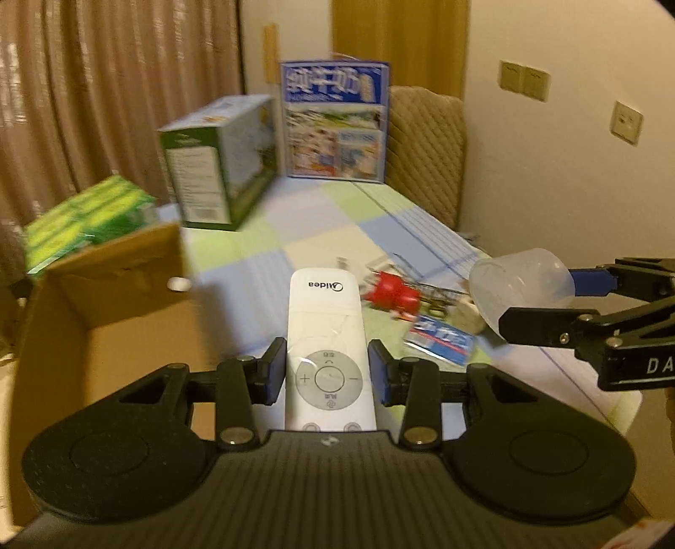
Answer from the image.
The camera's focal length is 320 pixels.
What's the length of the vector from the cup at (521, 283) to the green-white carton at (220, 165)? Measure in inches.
18.5 inches.

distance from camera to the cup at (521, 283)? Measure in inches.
5.8 inches.

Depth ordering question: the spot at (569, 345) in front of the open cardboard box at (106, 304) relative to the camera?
Yep.

